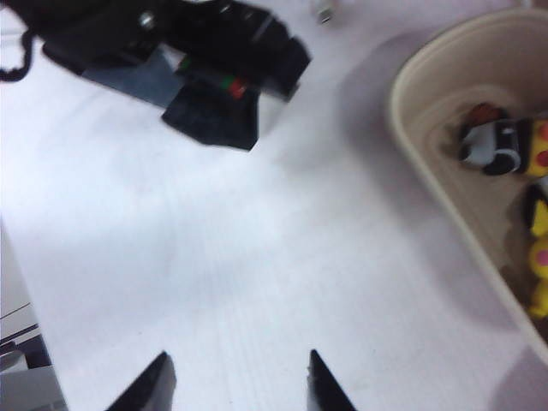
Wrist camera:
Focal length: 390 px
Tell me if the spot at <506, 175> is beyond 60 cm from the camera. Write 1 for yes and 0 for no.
0
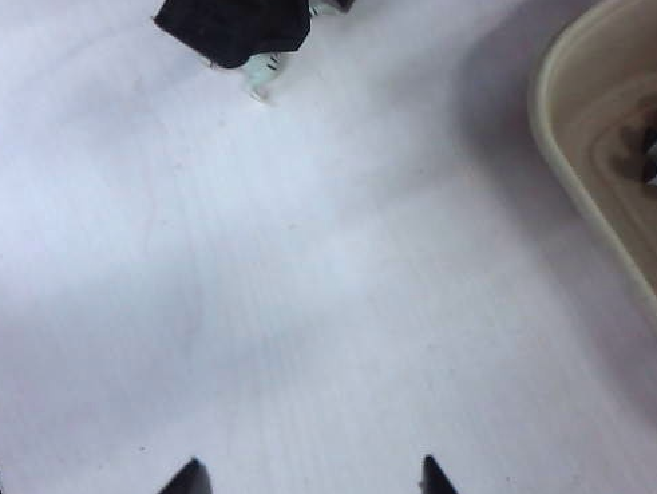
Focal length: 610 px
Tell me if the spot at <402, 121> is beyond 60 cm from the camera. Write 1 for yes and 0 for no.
0
